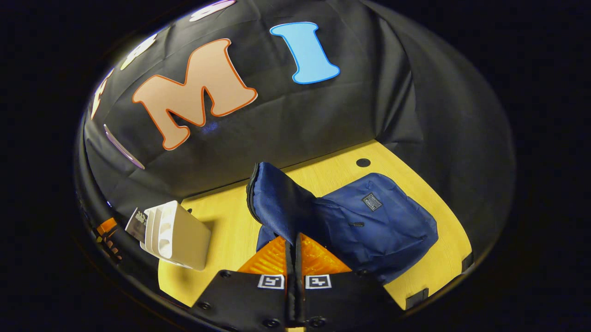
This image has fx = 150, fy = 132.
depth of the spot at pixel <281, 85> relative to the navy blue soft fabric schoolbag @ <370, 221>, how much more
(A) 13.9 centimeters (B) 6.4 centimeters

(B)

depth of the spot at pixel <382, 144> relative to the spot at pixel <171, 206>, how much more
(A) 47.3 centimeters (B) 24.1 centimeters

(B)

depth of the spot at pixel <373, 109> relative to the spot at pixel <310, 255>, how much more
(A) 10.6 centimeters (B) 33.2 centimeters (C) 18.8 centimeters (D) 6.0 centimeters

(B)

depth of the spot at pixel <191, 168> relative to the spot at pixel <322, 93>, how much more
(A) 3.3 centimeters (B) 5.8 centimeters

(B)

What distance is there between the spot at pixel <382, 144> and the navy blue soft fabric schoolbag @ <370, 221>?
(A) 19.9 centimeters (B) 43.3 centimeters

(B)

